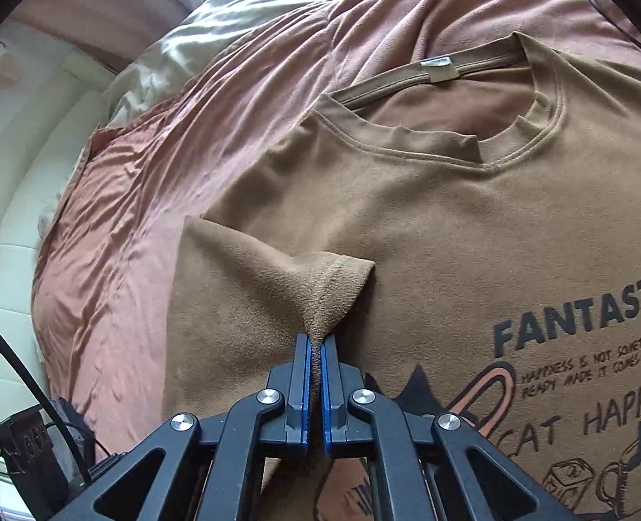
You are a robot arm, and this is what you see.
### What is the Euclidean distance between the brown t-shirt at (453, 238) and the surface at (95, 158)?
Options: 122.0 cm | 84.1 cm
84.1 cm

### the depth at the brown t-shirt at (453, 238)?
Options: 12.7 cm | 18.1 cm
12.7 cm

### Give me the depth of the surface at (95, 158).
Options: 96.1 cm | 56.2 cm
56.2 cm

